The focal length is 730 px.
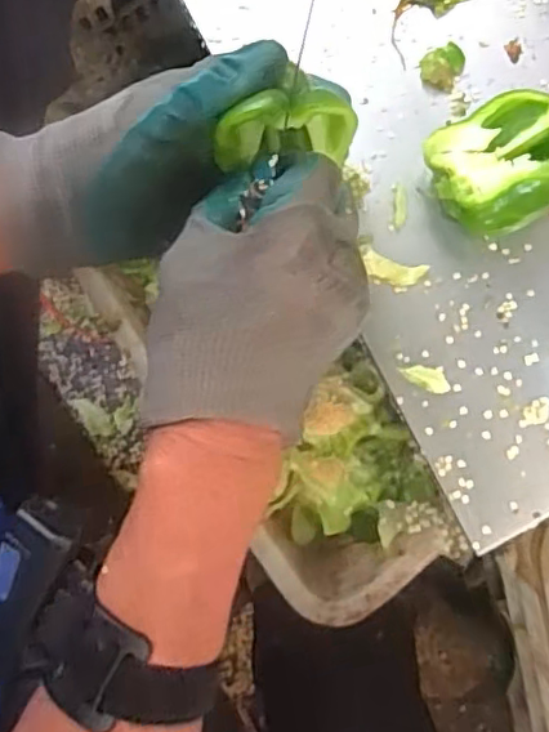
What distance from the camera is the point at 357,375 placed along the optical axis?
546 mm

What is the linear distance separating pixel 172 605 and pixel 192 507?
37 mm

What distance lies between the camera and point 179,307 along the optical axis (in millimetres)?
325

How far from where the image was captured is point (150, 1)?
62.5 cm

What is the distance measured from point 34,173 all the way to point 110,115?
0.151 feet

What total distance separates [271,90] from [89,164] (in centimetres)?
9.3

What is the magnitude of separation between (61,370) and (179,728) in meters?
0.57

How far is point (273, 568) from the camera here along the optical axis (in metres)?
0.55

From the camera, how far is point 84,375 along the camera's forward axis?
84.0 cm

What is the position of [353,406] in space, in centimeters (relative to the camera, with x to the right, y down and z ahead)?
(5.6, 2.3, 52.3)

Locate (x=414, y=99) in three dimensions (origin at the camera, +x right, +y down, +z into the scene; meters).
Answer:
(0.090, -0.172, 0.442)

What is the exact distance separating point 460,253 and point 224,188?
0.16m

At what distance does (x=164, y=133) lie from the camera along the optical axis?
13.12 inches

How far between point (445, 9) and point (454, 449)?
0.28 m

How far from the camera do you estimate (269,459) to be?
0.34 m

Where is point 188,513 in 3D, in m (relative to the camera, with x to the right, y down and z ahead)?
(-0.034, 0.055, 0.321)

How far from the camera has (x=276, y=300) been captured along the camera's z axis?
0.31m

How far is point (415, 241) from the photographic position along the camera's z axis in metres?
0.44
